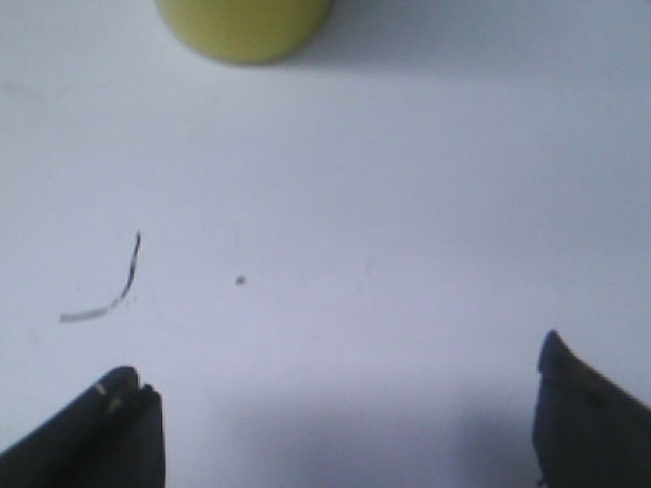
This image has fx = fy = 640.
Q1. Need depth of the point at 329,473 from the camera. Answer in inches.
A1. 7.6 inches

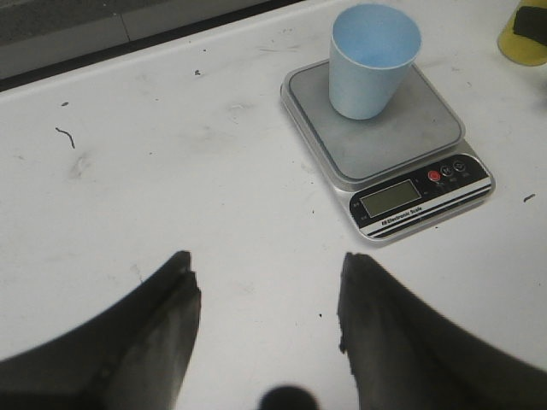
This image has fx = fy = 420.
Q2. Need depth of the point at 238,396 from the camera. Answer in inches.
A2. 12.8 inches

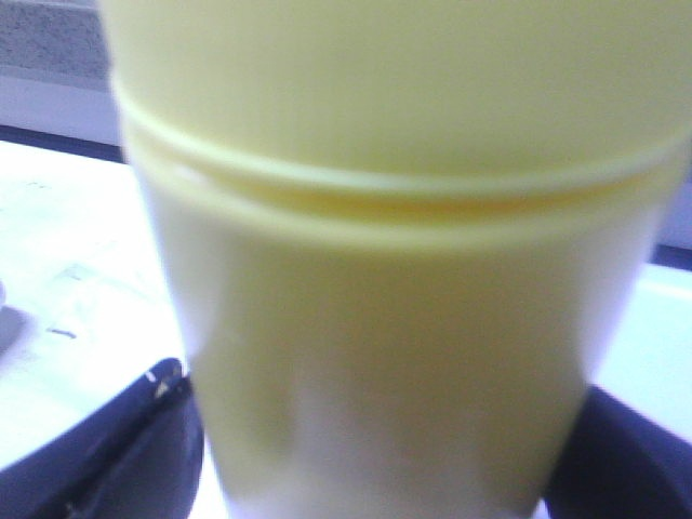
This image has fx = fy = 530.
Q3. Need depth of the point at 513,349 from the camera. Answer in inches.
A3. 4.2 inches

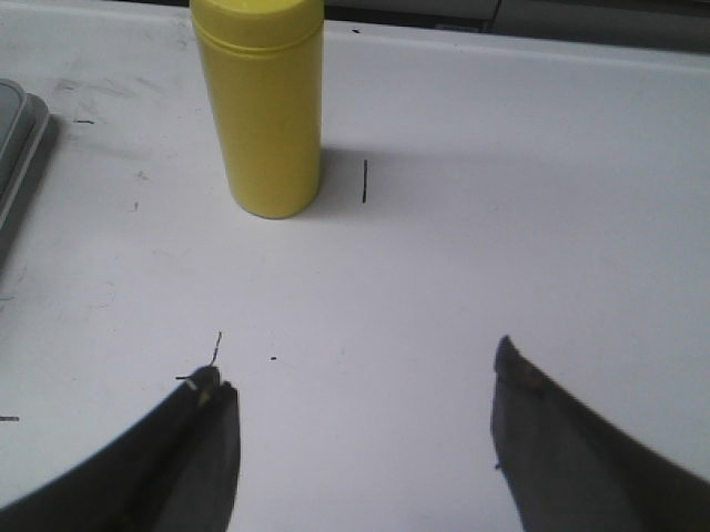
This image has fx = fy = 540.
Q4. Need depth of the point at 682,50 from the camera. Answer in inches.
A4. 19.0 inches

